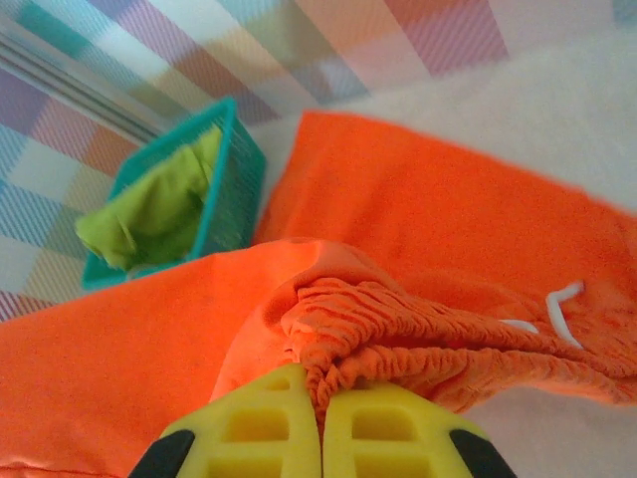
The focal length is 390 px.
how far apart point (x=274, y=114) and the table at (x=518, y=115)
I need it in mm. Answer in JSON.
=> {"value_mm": 383}
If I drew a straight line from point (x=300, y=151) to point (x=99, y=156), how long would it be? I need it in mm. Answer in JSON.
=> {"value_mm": 452}
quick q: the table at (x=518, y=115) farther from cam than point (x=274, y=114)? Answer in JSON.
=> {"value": false}
